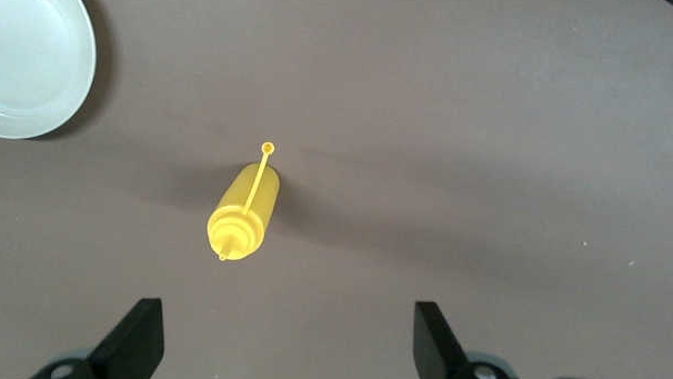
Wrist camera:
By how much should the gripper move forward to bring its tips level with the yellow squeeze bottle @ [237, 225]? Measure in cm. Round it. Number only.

18

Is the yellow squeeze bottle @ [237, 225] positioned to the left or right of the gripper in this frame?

left

